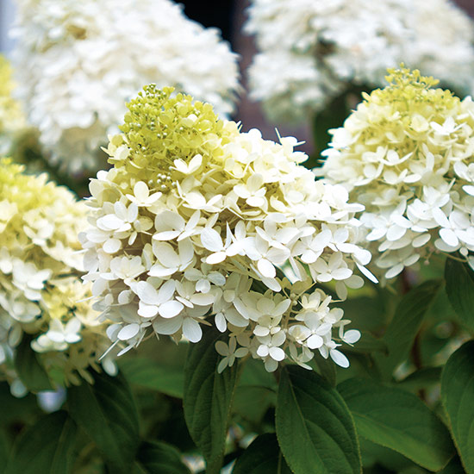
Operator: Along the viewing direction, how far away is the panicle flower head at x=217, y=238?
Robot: Roughly 0.488 m.
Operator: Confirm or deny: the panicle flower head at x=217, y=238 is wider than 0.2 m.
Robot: No.
